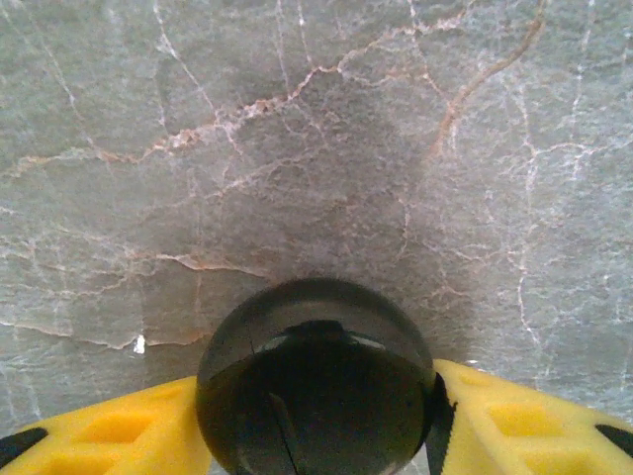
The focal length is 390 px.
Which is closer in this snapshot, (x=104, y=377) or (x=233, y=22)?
(x=233, y=22)

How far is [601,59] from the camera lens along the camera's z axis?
2.94 inches

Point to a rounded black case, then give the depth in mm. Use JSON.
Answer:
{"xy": [316, 332], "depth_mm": 71}

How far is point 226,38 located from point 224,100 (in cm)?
1.1

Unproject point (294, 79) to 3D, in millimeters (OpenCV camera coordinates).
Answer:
(-3, -31, 75)

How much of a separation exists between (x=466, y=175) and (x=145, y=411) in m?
0.078

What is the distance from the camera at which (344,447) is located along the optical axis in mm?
77

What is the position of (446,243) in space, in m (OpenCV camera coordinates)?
(0.029, 0.001, 0.085)

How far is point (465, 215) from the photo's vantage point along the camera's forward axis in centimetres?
8.3

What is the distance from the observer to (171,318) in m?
0.089

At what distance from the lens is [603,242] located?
3.36 inches

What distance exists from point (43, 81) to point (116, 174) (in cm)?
2.1

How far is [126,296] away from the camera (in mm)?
87

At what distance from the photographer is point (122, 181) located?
0.080 meters

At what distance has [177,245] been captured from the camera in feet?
0.275

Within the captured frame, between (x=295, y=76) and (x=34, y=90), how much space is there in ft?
0.166
